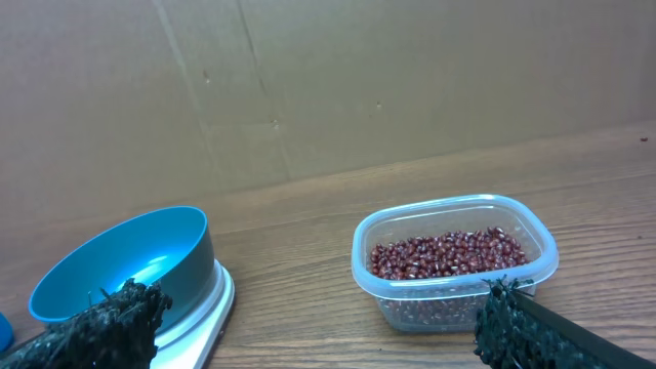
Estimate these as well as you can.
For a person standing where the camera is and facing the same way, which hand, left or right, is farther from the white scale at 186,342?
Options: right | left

right

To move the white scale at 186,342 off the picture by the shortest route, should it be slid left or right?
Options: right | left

left

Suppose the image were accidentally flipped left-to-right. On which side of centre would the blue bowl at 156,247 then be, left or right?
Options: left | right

right

